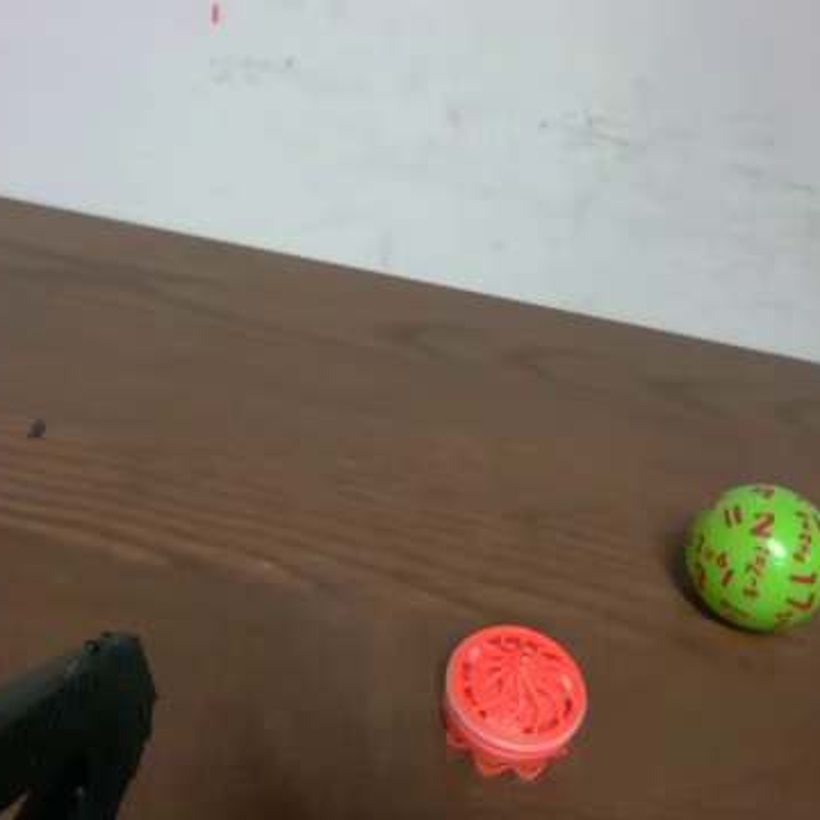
Set the gripper width for the green numbered ball at pixel (x=764, y=545): how wide is it?
(A) 119 millimetres (B) 65 millimetres
B
Where along the depth axis is the green numbered ball at pixel (x=764, y=545), counting from the camera?
(A) 316 millimetres (B) 180 millimetres (C) 555 millimetres
A
